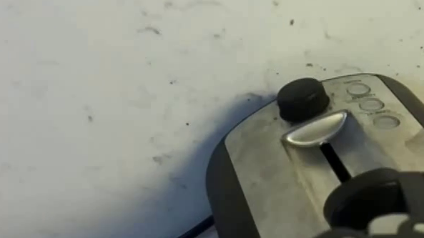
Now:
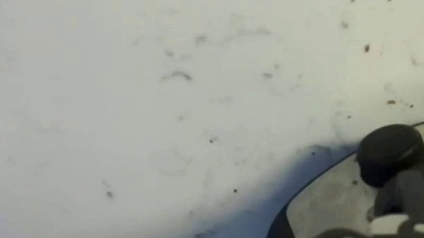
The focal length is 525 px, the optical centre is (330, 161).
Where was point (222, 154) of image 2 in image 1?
[179, 94]
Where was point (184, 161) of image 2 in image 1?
[149, 96]
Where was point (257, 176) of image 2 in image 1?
[205, 113]
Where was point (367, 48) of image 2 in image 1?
[292, 22]
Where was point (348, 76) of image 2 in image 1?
[277, 42]
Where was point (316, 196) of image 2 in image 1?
[248, 127]
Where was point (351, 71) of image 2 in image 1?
[279, 38]
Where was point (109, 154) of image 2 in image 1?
[93, 86]
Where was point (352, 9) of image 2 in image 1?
out of view
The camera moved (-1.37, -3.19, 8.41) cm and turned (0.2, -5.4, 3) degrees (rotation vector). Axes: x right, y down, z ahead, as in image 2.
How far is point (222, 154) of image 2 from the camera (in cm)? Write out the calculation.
In image 1: (179, 94)
Lens distortion: small
Corrected for the turn = (179, 94) rotated by (-0.2, 5.4, -3) degrees = (228, 104)
Disparity in y = 104 − 154 = -50 px
Pixels from centre = 104 − 161 = -57 px
Depth = (focal length × move down − pixels from centre × move ahead) ÷ disparity = (525 × (-3.19) − (-57) × 8.41) ÷ (-50) = (-1674.75 − (-479.37)) ÷ (-50) = -1195.38 ÷ (-50) = 23.9 cm
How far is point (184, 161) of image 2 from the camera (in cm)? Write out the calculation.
In image 1: (149, 96)
Lens distortion: small
Corrected for the turn = (149, 96) rotated by (-0.2, 5.4, -3) degrees = (200, 108)
Disparity in y = 108 − 161 = -53 px
Pixels from centre = 108 − 161 = -53 px
Depth = (focal length × move down − pixels from centre × move ahead) ÷ disparity = (525 × (-3.19) − (-53) × 8.41) ÷ (-53) = (-1674.75 − (-445.73)) ÷ (-53) = -1229.02 ÷ (-53) = 23.2 cm
